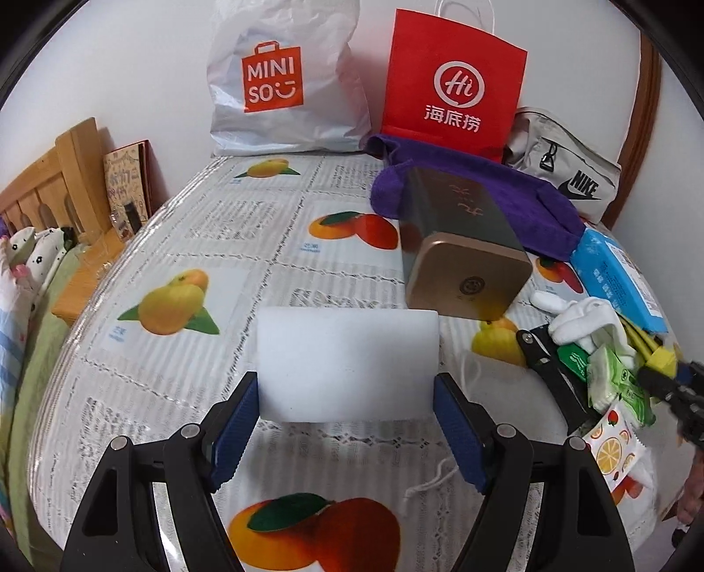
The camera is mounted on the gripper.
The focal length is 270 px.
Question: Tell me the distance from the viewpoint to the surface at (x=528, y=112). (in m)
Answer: 0.32

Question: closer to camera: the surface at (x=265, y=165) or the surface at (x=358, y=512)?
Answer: surface at (x=358, y=512)

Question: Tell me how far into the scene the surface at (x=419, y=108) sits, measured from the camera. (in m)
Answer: 0.34

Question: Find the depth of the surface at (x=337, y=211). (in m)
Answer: 0.26

